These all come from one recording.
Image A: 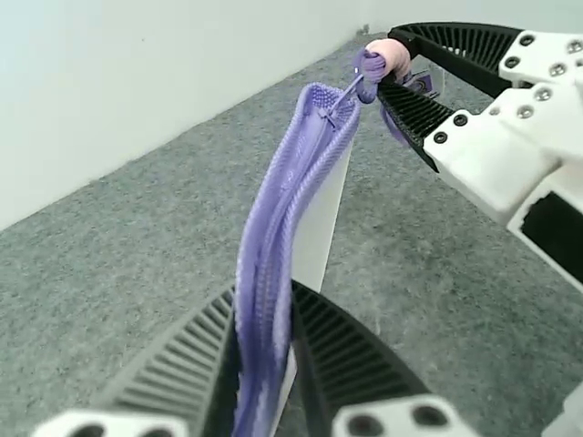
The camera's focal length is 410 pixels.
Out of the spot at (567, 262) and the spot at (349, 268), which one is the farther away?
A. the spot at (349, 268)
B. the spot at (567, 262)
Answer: A
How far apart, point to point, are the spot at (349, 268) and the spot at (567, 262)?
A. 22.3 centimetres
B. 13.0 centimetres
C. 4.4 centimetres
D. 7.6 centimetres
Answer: A
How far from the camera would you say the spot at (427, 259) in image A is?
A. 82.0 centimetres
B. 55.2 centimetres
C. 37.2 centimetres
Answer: C
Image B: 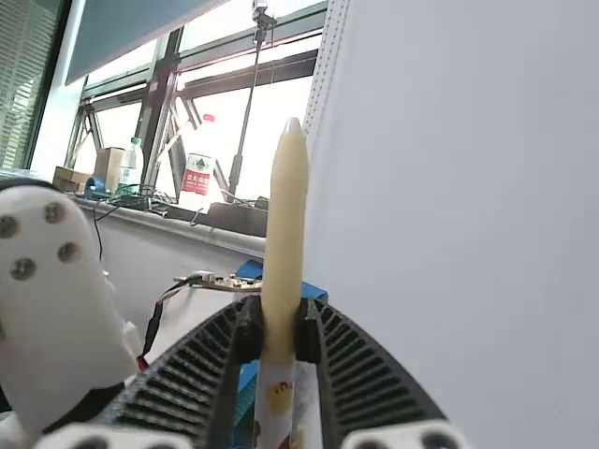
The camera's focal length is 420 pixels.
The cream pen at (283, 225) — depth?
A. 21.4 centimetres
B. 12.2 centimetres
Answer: B
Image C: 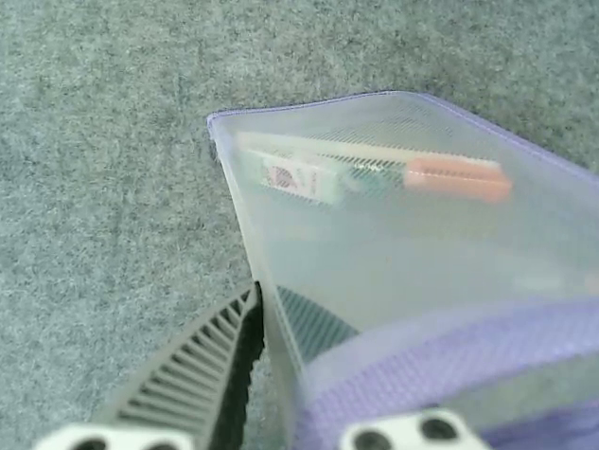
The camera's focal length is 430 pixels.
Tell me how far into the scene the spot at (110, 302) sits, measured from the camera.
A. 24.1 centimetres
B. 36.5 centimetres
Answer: A
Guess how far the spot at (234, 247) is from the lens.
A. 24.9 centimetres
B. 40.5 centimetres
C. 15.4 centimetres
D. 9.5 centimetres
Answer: A
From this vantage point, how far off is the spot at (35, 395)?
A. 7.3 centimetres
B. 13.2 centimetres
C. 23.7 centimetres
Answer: C
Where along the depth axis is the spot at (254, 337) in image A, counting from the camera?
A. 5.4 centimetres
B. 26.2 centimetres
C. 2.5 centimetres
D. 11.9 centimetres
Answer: D
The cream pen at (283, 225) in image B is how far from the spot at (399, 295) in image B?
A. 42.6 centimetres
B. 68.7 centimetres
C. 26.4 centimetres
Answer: A
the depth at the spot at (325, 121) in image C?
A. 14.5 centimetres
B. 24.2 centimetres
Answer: B
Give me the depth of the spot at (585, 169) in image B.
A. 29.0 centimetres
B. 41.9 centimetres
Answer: B
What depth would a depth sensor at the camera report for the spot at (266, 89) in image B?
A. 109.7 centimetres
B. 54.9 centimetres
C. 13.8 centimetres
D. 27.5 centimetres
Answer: A
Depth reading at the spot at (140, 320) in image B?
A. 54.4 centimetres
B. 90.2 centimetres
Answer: B
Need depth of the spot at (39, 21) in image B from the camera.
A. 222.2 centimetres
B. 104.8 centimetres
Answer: A
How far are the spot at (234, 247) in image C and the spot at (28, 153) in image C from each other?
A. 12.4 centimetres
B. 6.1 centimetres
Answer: A
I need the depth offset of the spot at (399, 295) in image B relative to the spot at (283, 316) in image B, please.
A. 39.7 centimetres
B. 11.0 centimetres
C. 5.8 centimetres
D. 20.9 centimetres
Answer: A
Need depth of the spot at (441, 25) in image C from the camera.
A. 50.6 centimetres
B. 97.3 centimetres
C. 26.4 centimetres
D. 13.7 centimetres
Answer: C
